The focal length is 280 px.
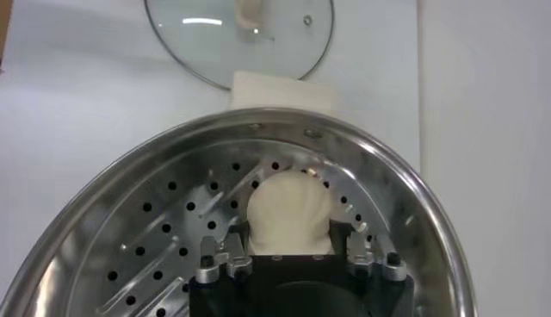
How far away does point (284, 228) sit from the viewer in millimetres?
214

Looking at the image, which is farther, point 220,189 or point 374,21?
point 374,21

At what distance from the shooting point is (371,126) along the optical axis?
0.454 meters

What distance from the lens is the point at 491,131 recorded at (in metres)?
0.518

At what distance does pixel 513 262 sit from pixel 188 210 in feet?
1.888

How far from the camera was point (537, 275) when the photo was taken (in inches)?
19.95

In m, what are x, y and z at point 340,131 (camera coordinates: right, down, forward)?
(0.043, -0.022, 0.196)

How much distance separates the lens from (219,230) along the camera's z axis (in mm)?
233

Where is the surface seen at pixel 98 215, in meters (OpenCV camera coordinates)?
(-0.125, 0.036, 0.196)

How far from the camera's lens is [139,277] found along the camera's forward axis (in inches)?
8.41

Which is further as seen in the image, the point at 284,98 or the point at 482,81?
the point at 482,81

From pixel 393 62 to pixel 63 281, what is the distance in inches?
20.23

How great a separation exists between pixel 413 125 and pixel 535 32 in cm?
37.8

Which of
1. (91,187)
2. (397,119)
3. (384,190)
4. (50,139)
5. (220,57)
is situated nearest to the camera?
(91,187)

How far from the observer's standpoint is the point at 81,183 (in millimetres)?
344

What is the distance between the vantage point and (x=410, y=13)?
50.3cm

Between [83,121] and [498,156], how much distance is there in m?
0.672

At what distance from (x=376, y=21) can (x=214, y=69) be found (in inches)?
11.50

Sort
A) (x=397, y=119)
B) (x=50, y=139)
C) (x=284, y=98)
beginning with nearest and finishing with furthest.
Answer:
(x=284, y=98)
(x=50, y=139)
(x=397, y=119)

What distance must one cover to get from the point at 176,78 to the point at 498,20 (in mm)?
623

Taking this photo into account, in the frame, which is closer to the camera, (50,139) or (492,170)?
(50,139)

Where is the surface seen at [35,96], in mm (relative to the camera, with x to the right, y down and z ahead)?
(-295, -82, 342)

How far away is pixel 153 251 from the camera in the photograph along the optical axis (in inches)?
8.60
